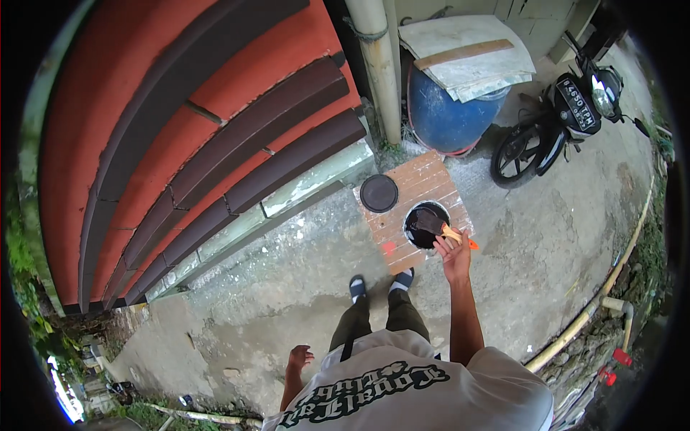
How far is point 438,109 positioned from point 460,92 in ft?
0.740

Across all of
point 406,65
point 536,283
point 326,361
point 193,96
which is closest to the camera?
point 193,96

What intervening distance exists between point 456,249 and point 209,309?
2.246 m

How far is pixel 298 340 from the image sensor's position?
1.520m

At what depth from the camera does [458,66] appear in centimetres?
57.5

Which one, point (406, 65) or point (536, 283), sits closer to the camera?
point (406, 65)

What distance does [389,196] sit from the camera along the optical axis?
3.277ft

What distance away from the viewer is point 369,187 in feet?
3.350

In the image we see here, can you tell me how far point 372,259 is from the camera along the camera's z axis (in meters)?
1.464

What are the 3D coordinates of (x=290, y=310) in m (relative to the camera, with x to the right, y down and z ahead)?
(-0.431, 0.734, 1.579)

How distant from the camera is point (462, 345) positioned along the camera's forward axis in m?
0.385

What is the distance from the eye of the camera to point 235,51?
0.820 feet

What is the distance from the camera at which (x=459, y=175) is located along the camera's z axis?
53.24 inches

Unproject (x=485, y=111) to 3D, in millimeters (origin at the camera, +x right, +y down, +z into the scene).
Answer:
(589, -445, 710)

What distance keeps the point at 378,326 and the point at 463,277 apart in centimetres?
111.4

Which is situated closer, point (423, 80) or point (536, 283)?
point (423, 80)

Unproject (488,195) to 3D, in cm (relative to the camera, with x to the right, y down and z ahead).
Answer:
(99.0, -15.0, 129.4)

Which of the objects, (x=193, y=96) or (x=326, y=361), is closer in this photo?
(x=193, y=96)

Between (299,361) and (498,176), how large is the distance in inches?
57.49

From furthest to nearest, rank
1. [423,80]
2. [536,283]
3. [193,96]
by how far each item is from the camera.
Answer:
[536,283] > [423,80] > [193,96]

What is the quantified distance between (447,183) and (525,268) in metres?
1.077

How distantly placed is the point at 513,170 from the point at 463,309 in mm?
1393

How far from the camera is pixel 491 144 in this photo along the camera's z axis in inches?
51.92
